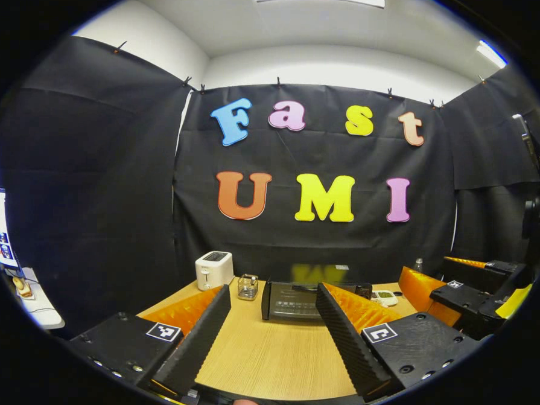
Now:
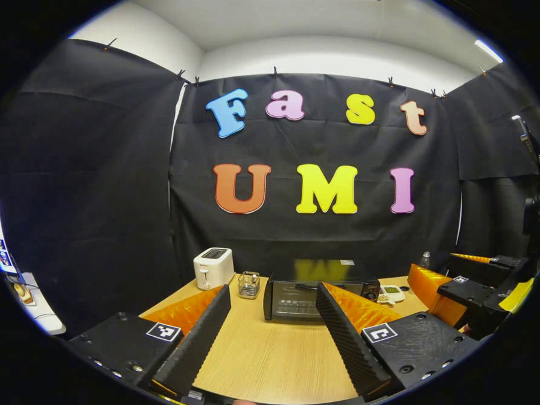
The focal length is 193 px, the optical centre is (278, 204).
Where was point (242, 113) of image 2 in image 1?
[245, 123]
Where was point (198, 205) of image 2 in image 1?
[201, 210]
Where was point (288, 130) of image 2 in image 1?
[289, 140]
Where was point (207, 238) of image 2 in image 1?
[209, 242]
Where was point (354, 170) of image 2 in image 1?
[351, 180]
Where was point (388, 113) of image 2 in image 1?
[386, 124]
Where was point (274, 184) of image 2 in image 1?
[274, 192]
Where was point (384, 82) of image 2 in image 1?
[383, 94]
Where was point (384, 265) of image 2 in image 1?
[378, 273]
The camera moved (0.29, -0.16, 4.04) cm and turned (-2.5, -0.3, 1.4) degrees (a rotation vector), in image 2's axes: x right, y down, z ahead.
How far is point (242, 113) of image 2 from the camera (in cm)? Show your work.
Match in image 1: (245, 123)
Lens distortion: too large to triangulate
Depth ≈ 96.1 cm
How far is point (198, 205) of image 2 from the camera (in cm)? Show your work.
Match in image 1: (201, 210)
Lens distortion: too large to triangulate
Depth ≈ 94.7 cm
